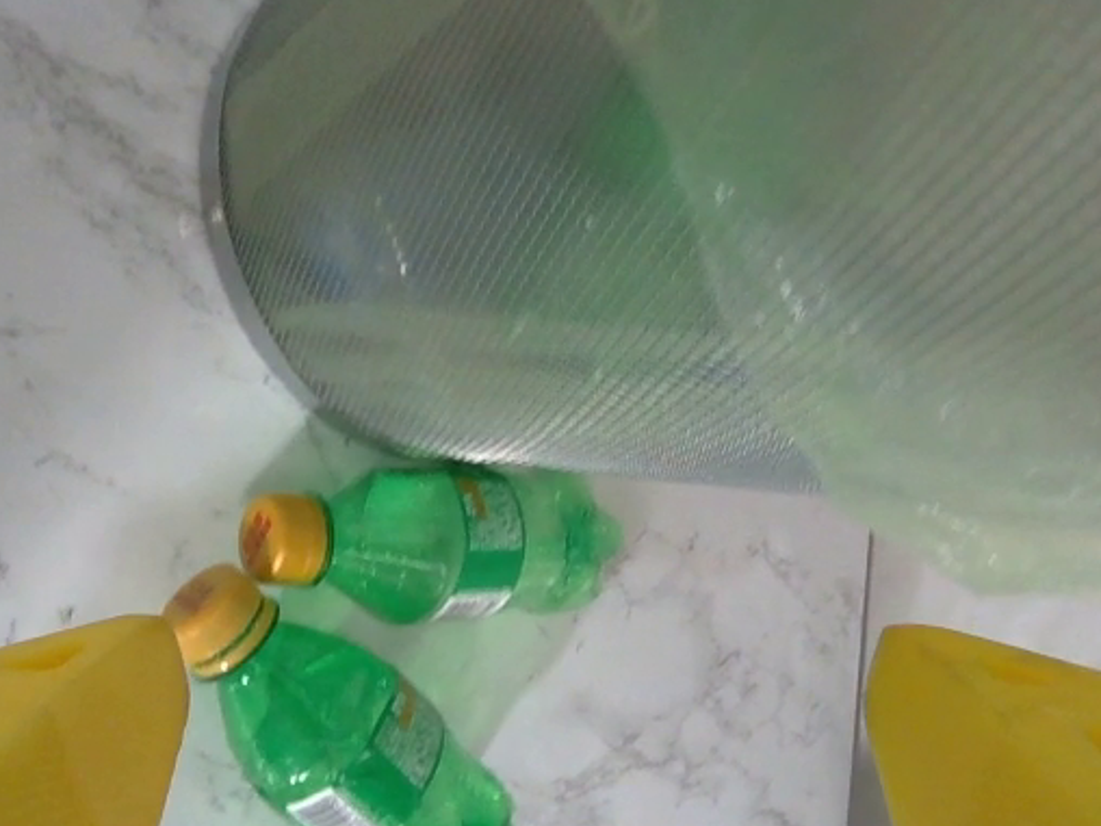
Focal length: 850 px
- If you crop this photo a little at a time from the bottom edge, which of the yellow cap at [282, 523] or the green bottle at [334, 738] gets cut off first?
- the green bottle
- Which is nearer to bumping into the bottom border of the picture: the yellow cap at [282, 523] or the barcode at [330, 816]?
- the barcode
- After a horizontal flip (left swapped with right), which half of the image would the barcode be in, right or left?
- right
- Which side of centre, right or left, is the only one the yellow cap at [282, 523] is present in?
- left
